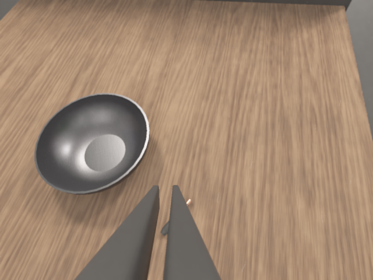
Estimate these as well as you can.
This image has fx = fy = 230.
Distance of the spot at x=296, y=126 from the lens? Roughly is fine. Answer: About 18 inches
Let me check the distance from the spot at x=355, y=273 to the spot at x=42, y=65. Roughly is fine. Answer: About 30 inches
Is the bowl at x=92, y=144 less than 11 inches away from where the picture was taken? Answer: Nope
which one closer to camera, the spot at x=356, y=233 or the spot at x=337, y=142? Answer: The spot at x=356, y=233
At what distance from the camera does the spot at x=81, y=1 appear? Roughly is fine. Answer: About 29 inches
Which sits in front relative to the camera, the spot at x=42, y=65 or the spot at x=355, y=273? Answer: The spot at x=355, y=273
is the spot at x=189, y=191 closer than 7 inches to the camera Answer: Nope
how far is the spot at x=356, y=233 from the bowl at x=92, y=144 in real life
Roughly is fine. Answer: About 19 inches
